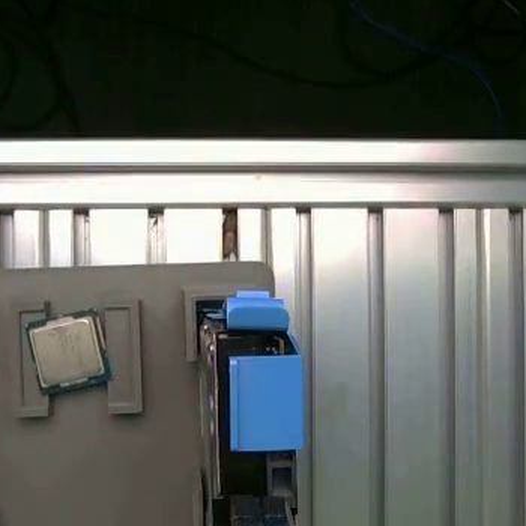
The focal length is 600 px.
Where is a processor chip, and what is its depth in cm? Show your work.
Position in the image: (69, 356)
Opposite edges: (61, 316), (76, 387)
Size in the image = √((76 − 61)² + (387 − 316)²) = 73 px
Real size ≈ 3.6 cm
Depth = focal length × real size / size in the image = 600 × 3.6 / 73 = 29.6 cm
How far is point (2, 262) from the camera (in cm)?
31.6
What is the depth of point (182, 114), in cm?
113.0
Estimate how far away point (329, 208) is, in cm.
32.4
